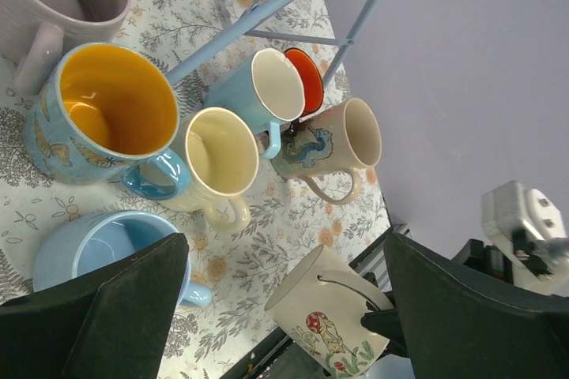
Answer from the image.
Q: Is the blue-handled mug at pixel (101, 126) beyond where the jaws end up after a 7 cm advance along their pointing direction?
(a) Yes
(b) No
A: a
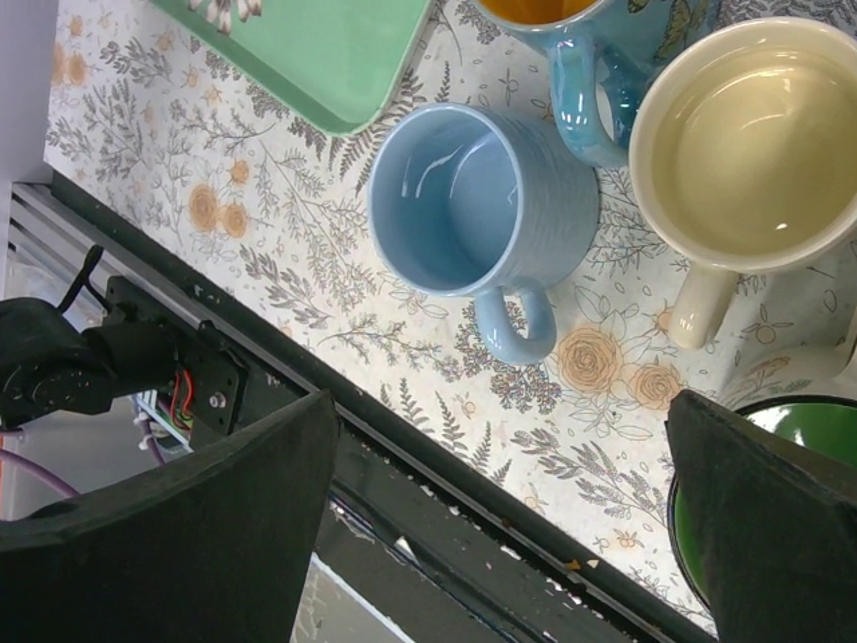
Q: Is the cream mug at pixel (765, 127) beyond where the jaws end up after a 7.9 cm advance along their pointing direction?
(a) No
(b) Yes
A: b
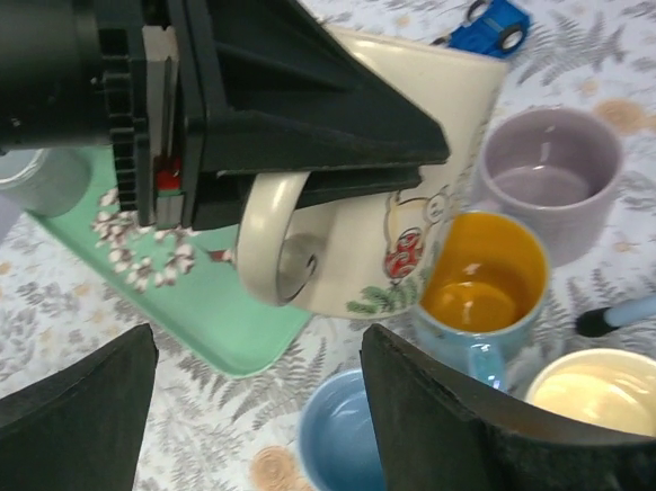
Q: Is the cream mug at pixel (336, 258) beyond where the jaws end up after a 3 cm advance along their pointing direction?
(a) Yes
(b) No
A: a
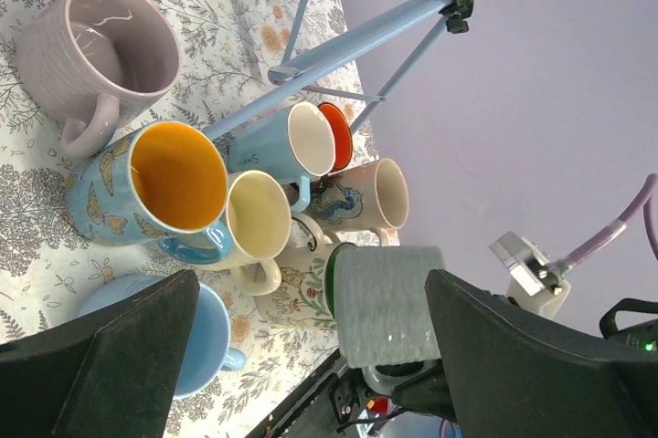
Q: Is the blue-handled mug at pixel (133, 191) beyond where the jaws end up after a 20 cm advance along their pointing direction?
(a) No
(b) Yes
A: a
